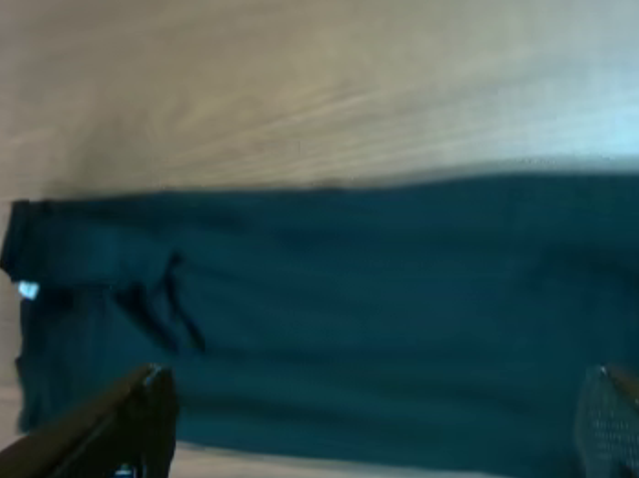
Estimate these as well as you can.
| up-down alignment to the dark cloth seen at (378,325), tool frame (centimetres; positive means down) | 22.2 |
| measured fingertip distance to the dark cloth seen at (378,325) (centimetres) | 37.0 |
